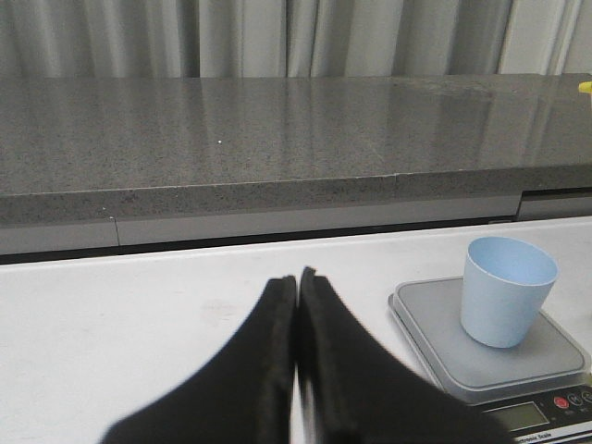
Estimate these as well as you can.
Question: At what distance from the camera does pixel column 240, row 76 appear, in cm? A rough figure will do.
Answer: I'd say 115 centimetres.

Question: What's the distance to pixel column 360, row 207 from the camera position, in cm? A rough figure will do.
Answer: 64 centimetres, roughly.

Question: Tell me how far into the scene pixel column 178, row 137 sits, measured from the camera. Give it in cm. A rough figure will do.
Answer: Estimated at 72 centimetres.

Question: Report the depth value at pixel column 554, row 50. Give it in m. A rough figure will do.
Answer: Roughly 1.23 metres.

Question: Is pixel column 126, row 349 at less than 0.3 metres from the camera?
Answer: no

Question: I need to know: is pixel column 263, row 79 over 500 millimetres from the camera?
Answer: yes

